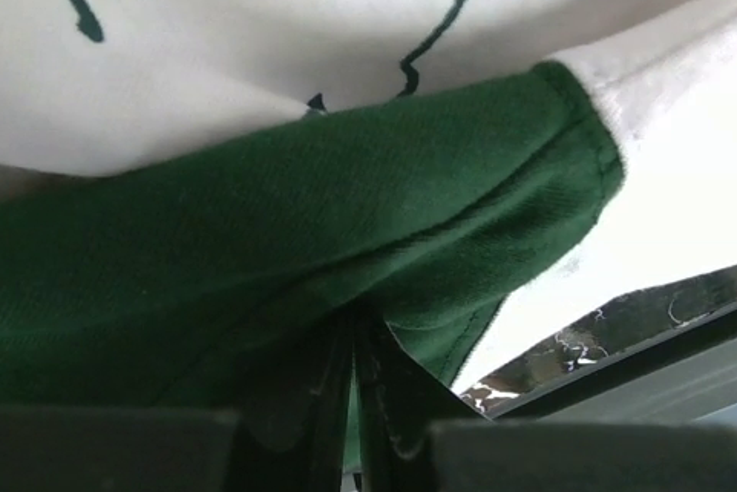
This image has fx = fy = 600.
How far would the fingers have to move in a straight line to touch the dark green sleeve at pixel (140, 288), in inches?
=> Approximately 2.6 in
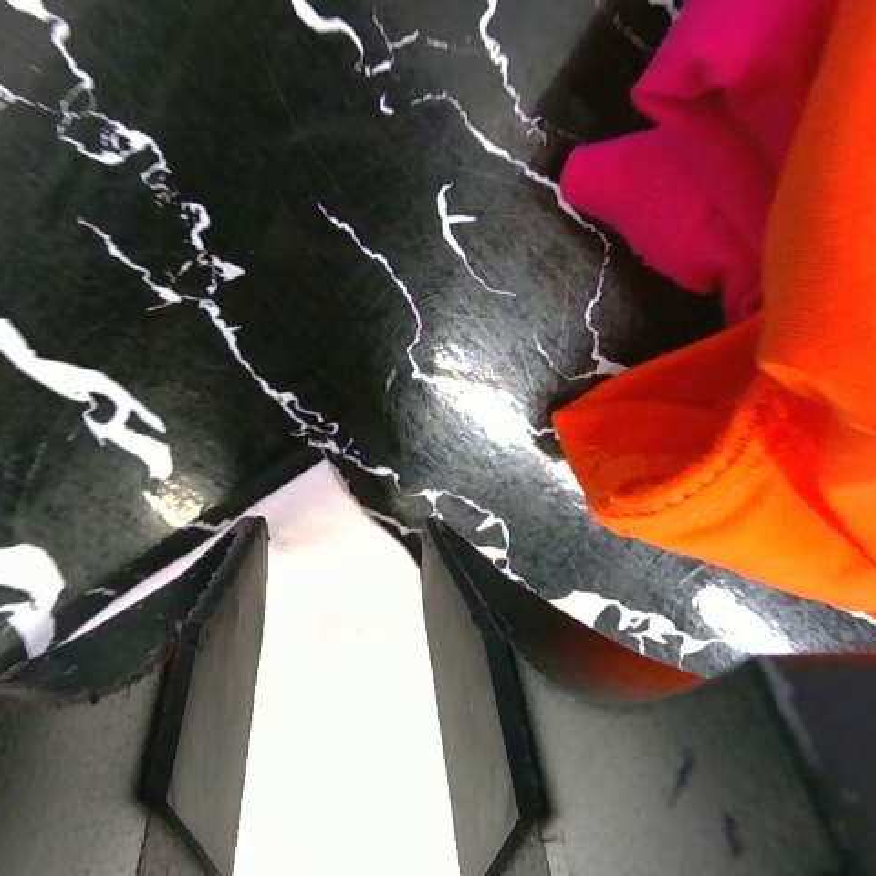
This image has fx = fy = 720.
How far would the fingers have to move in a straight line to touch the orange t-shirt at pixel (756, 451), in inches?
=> Approximately 3.2 in
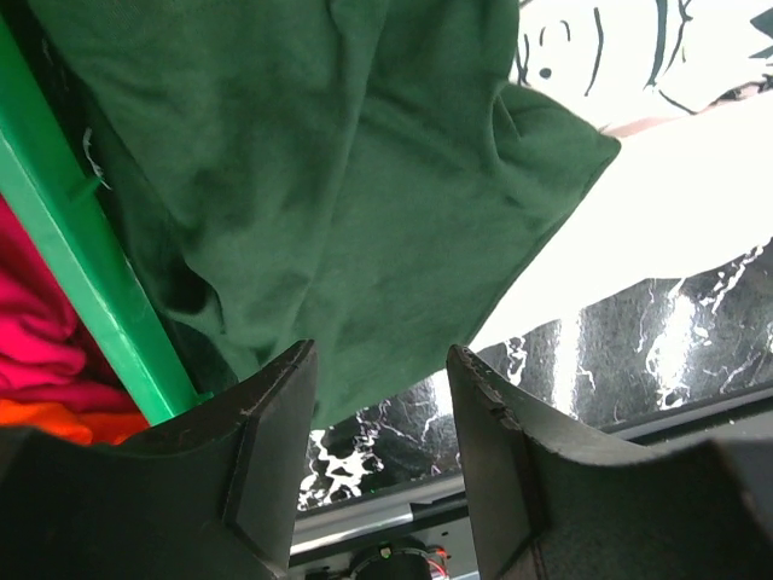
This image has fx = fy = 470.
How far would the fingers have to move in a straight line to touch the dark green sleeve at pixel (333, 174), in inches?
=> Approximately 3.4 in
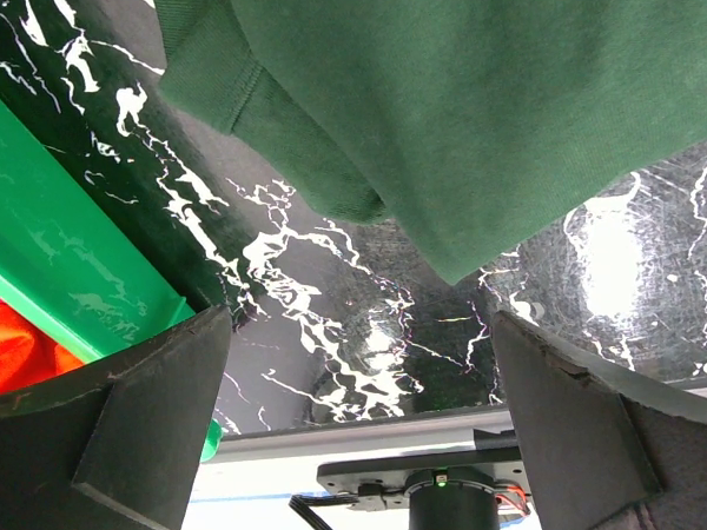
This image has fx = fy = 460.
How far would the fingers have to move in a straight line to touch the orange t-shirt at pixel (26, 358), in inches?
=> Approximately 5.5 in
